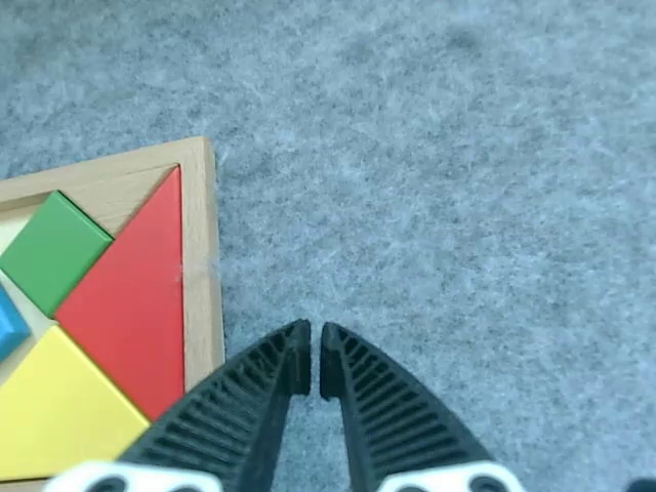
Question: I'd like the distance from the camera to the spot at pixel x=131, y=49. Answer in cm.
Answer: The spot at pixel x=131, y=49 sits about 20.1 cm away.

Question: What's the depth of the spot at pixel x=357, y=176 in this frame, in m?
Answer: The spot at pixel x=357, y=176 sits about 0.164 m away.

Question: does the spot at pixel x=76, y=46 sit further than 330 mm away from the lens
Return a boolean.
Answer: False

